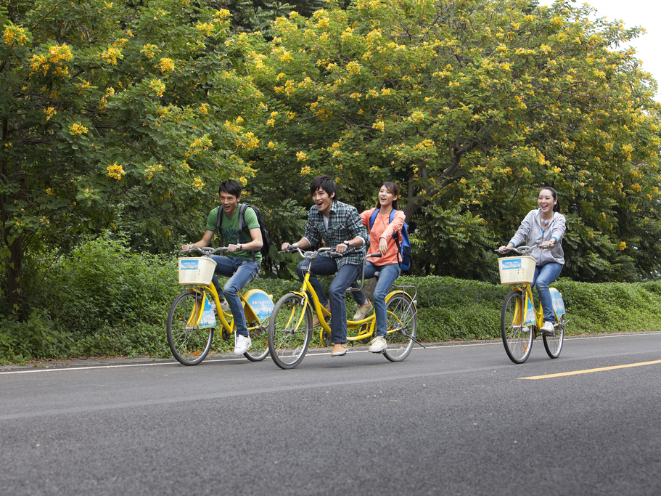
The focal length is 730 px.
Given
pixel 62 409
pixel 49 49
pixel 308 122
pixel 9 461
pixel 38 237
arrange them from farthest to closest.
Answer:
pixel 308 122 → pixel 38 237 → pixel 49 49 → pixel 62 409 → pixel 9 461

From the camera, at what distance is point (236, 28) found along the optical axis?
22.8 m

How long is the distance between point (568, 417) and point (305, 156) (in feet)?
34.5

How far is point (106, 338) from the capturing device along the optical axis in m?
9.83

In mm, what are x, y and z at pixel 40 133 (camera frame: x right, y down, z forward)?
(-3618, -1420, 9143)

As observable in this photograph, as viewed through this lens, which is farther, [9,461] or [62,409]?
[62,409]

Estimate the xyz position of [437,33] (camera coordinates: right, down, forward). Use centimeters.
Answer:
(235, -473, 1621)

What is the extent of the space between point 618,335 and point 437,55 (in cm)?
855

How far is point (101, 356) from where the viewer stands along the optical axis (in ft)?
31.6

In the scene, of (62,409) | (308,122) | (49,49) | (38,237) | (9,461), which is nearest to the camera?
(9,461)

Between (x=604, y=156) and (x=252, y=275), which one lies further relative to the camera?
(x=604, y=156)

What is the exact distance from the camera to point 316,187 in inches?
317

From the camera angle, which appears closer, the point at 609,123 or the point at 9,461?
the point at 9,461

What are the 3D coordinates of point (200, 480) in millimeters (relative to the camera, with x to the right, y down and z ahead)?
(-613, 1096, 3464)

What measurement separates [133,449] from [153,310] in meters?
7.34

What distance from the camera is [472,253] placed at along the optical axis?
2246 cm

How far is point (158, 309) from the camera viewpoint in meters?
11.3

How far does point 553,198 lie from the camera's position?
29.9 ft

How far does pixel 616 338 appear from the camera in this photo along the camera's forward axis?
16.4 metres

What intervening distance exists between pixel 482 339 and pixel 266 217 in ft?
18.8

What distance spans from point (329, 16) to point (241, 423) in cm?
1289

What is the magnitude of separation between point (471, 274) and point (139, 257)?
46.0ft

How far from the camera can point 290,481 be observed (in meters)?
3.47
